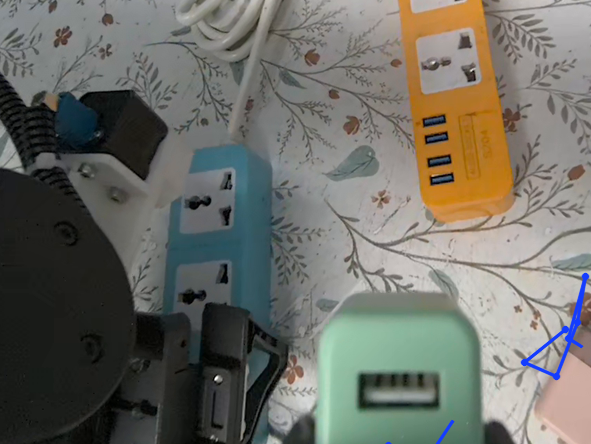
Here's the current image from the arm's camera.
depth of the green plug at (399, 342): 82mm.
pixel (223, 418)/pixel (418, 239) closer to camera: Pixel (223, 418).
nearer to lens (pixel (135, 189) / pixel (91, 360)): Pixel (91, 360).
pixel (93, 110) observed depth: 245mm.
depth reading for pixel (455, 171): 264mm.
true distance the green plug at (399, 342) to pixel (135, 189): 177mm.
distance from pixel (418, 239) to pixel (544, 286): 72mm.
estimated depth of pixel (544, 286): 263mm.
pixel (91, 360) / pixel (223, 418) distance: 91mm.
